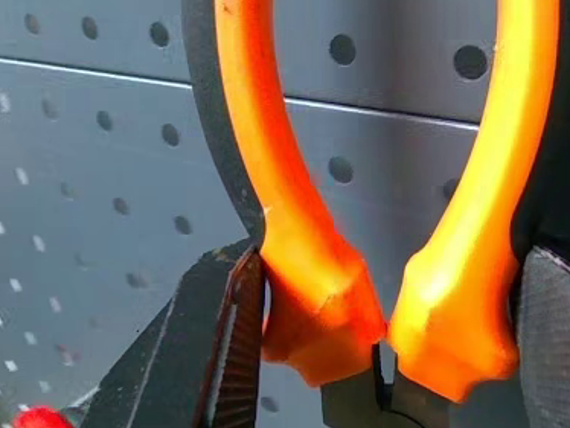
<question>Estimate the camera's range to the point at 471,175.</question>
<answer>around 0.083 metres</answer>
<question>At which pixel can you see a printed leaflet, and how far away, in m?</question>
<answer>There isn't a printed leaflet in this view.</answer>
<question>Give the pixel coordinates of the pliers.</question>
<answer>326,303</answer>
